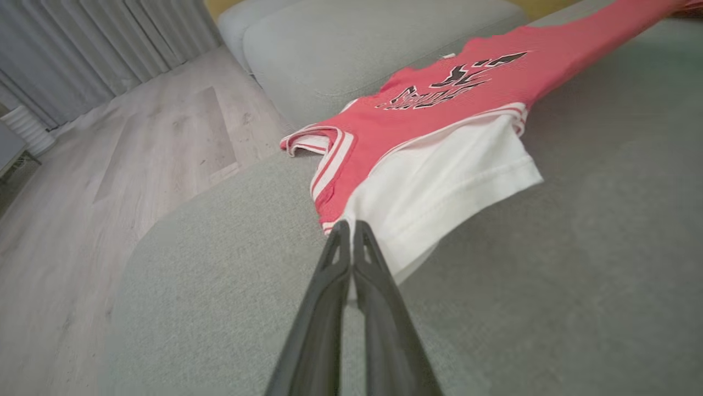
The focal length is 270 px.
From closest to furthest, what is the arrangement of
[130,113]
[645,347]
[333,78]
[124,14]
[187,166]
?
[645,347]
[333,78]
[187,166]
[130,113]
[124,14]

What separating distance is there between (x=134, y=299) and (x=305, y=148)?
0.251 m

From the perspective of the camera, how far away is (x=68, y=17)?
87.02 inches

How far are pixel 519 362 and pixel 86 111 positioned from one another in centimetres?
394.3

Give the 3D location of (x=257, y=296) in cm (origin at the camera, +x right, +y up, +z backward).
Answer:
(-7.5, -7.0, -21.6)

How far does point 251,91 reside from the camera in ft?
5.337

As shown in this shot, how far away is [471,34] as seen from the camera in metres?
0.552

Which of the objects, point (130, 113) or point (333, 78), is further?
point (130, 113)

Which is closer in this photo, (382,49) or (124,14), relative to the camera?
(382,49)

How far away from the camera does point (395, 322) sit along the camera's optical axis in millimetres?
63

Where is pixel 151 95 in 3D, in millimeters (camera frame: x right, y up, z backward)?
(-1743, 999, -2281)

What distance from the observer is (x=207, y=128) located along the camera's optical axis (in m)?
1.435

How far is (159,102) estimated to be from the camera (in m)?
2.066

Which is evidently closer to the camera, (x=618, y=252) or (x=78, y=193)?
(x=618, y=252)

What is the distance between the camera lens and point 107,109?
243.8cm

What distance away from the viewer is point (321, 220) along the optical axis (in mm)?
241

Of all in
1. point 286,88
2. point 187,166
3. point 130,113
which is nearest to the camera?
point 286,88

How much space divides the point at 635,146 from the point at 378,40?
520 millimetres

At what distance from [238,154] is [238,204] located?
94.7cm

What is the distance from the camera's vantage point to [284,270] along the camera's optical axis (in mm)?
224

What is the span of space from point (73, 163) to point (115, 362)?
225.6 cm

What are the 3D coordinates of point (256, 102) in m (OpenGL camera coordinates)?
(-0.525, 0.598, -1.488)

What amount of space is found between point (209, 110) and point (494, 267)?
185.3 cm
